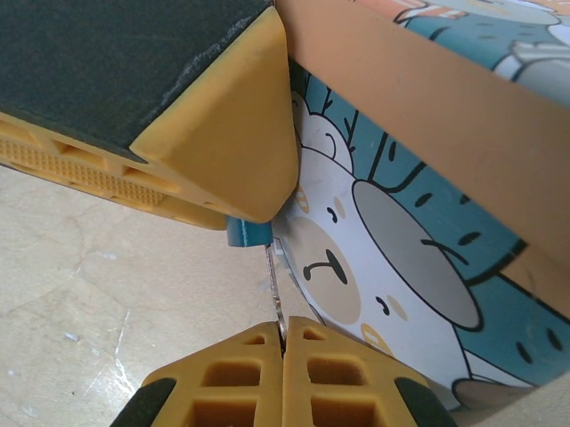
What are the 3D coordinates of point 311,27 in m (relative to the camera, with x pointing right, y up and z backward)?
(0.005, 0.032, -0.061)

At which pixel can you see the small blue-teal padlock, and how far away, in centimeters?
[247, 233], 8.3 centimeters

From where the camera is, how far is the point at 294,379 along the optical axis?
0.064 meters

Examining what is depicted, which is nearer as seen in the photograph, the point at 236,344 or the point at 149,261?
the point at 236,344

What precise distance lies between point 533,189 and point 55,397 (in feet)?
0.743

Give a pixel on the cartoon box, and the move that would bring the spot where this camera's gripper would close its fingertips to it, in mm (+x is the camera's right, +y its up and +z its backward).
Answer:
(401, 258), offset (20, 25, 31)

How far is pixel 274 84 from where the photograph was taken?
0.065 meters

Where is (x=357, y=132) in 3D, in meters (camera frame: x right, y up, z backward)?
(0.013, 0.014, -0.062)

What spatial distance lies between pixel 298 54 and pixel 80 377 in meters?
0.198

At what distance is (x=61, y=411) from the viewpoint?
0.583 feet

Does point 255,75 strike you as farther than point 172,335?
No

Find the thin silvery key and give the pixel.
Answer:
(273, 288)

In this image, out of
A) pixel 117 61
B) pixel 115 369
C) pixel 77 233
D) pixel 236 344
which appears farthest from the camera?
pixel 77 233

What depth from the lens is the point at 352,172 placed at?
2.63 inches

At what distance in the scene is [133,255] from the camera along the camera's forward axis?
0.204 meters

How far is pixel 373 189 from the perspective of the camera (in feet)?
0.208

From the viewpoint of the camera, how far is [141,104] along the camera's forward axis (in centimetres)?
5.1

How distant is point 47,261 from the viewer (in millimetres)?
213

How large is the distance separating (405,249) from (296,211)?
0.112 ft

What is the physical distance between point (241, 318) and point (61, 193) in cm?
15.1
